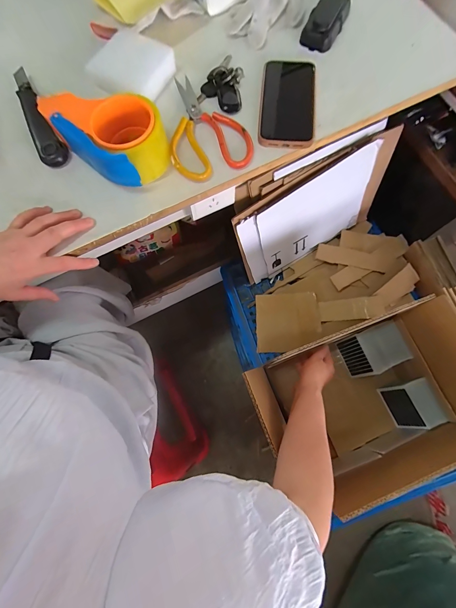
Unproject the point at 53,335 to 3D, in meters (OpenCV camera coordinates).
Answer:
(-0.295, 0.053, 0.469)

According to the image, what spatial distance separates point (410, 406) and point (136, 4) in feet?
2.845

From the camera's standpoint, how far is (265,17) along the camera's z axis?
0.436m

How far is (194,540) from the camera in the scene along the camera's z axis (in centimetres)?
20.4

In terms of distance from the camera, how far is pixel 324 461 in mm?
352

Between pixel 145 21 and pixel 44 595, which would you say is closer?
pixel 44 595

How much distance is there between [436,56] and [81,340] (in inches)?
27.99

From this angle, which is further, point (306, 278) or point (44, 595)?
point (306, 278)

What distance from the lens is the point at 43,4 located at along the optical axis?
0.478 meters

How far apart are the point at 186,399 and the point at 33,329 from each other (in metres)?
0.629

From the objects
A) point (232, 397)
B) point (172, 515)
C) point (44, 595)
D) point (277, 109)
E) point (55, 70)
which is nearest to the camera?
point (44, 595)

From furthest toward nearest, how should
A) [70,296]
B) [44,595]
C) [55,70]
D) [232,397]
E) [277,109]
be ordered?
[232,397] > [55,70] > [70,296] > [277,109] > [44,595]

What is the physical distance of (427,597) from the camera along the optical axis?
610 millimetres

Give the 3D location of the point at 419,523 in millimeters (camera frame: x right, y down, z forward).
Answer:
(609, 697, 886)

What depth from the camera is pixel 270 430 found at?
0.438 meters

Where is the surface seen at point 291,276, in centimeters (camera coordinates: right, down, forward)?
(16.6, -7.1, 72.9)

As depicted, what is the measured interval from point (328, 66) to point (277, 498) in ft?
1.901

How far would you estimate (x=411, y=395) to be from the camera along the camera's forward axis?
1.863 ft

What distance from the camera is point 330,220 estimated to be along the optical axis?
2.127 feet

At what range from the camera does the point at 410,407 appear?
0.578 meters

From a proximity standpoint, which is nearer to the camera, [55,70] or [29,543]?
[29,543]

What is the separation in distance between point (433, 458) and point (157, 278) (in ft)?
3.013

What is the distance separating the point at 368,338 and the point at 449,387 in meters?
0.160
